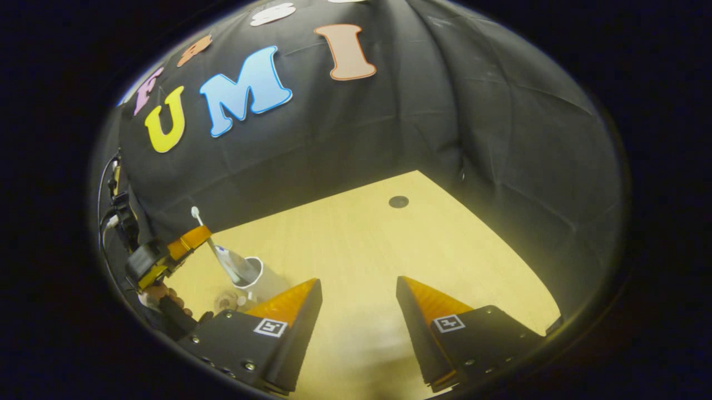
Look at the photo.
farther object (the surface at x=351, y=181 | the surface at x=284, y=124):
surface at x=351, y=181
estimated depth of the surface at x=356, y=321 (mm):
233
the surface at x=456, y=87 z-depth (mm):
421
larger camera distance the surface at x=377, y=237 or the surface at x=356, y=201:
surface at x=356, y=201
depth reading for the surface at x=217, y=211 (mm):
606
true distance the surface at x=356, y=201 to the surface at x=284, y=124 (mm):
371
